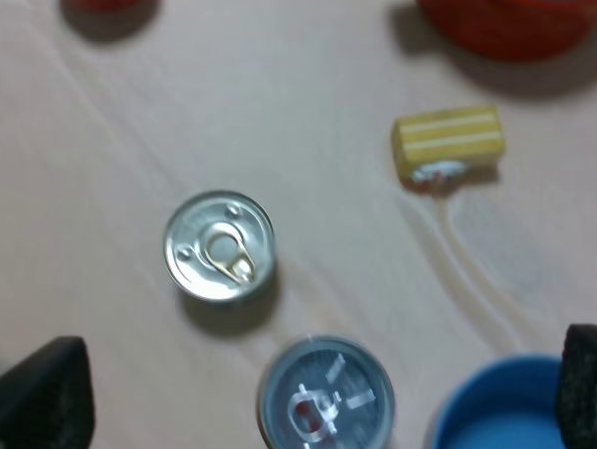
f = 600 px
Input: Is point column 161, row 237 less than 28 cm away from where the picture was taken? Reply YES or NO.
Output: NO
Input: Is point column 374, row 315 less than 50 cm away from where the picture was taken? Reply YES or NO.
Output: YES
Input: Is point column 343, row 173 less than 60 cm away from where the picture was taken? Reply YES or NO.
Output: YES
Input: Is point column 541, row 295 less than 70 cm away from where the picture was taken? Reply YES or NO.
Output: YES
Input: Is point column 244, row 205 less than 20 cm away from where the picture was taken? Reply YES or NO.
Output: NO
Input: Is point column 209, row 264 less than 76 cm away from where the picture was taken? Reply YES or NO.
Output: YES
